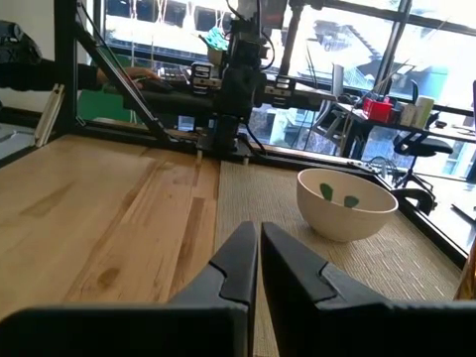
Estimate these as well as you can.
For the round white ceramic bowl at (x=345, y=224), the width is 12.7 centimetres.
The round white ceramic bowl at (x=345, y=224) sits 43.8 centimetres from the camera.
